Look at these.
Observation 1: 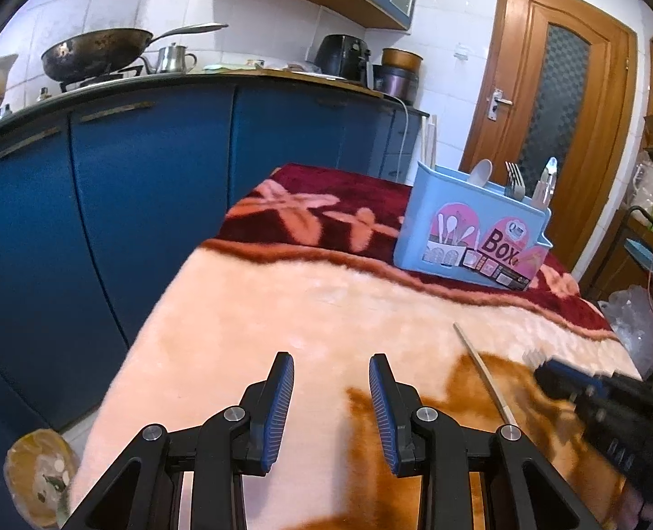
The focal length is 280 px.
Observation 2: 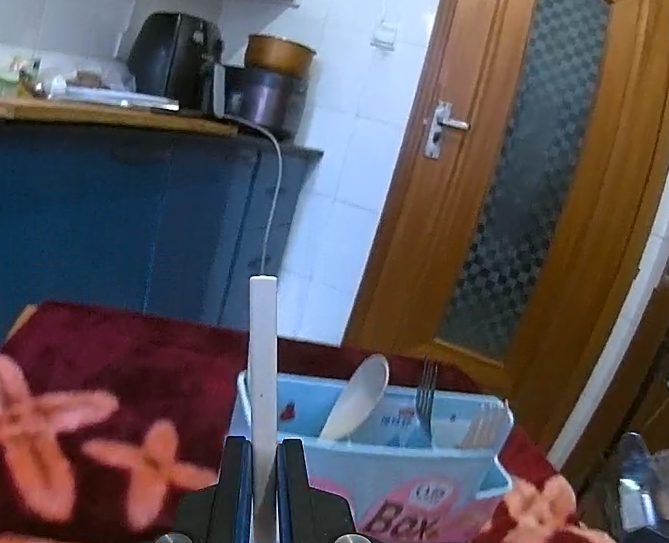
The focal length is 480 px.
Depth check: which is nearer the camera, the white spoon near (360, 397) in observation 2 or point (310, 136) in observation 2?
white spoon near (360, 397) in observation 2
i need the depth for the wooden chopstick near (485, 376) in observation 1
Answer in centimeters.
17.4
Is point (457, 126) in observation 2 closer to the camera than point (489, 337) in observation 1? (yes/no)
no
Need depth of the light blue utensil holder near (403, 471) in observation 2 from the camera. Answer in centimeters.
23.7
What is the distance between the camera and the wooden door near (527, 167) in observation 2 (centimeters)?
139.3
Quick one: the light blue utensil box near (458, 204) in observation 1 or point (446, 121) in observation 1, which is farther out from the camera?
point (446, 121) in observation 1
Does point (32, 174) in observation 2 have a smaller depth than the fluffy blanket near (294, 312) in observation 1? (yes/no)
no
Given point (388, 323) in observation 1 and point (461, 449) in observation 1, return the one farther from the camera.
point (388, 323) in observation 1
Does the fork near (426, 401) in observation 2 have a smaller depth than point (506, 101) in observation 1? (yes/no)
yes
